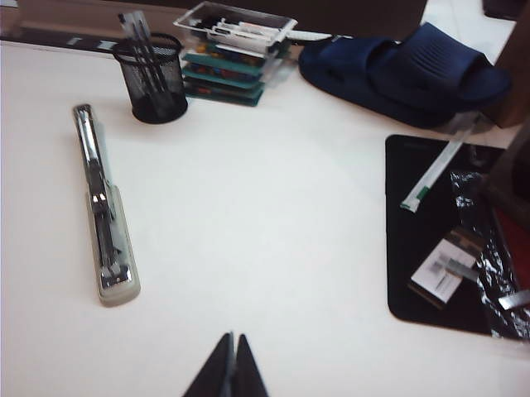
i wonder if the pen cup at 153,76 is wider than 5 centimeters Yes
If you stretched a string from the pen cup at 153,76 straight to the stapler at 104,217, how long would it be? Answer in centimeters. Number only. 21.3
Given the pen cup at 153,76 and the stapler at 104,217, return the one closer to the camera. stapler
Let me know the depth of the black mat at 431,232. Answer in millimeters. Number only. 428
